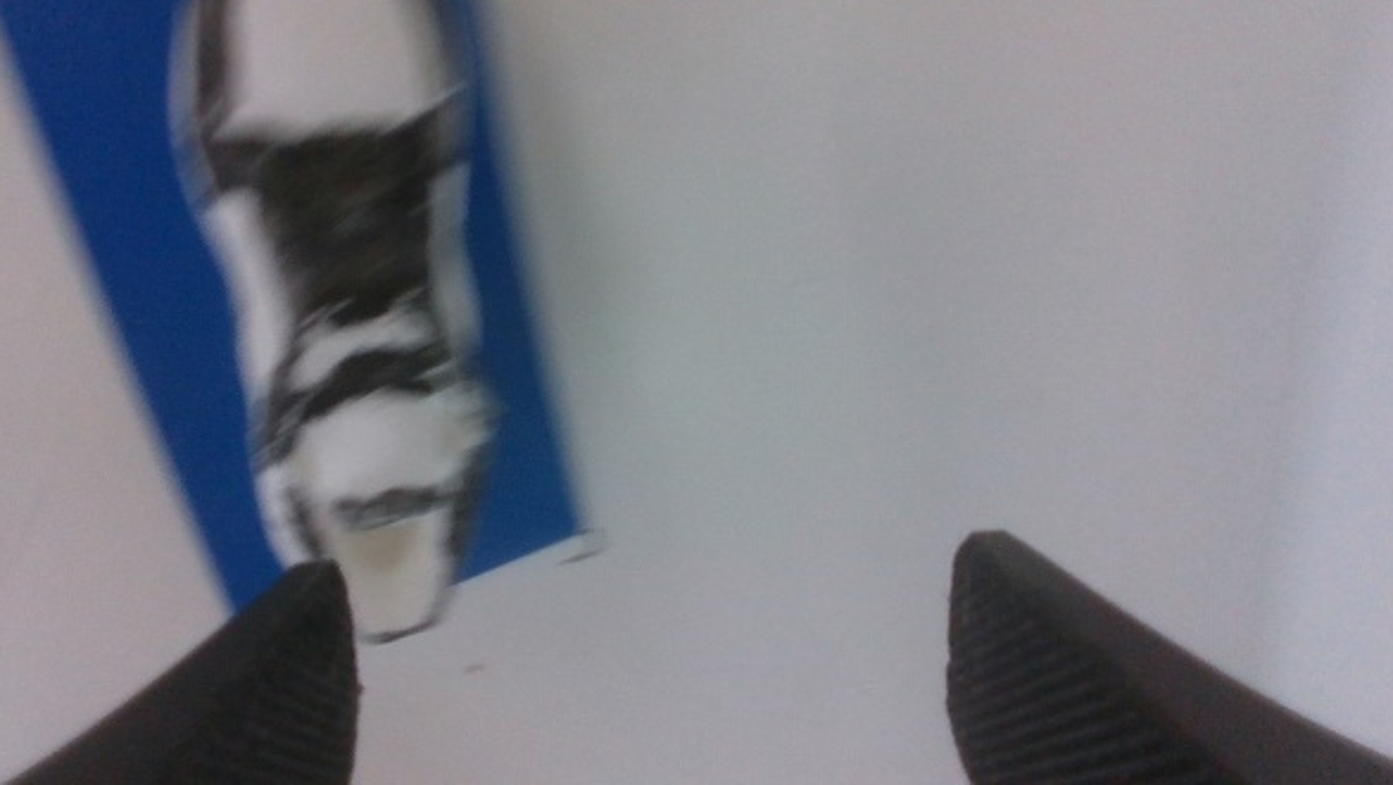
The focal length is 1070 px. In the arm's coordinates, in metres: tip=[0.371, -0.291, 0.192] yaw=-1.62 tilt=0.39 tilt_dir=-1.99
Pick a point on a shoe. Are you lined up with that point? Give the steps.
Shoe: pixel (348, 286)
Spot straight below the gripper: (425, 235)
Gap right in the picture: about -0.018 m
Gap up in the picture: about -0.007 m
Picture right, in the arm's axes = (cos(yaw), sin(yaw)) = (cos(-1.62), sin(-1.62)) = (-0.049, -0.999)
Picture up, in the arm's axes = (-sin(yaw), cos(yaw)) = (0.999, -0.049)
Move = gap right * picture right + gap up * picture up = -0.018 * (-0.049, -0.999) + (-0.007) * (0.999, -0.049) = (-0.006, 0.018) m
Target = tip + move = (0.371, -0.291) + (-0.006, 0.018) = (0.365, -0.273) m
Distance to move = sqrt((-0.006)^2 + 0.018^2) = 0.019 m
Lined up (within 0.02 m)? 0.019 < 0.02, so yes
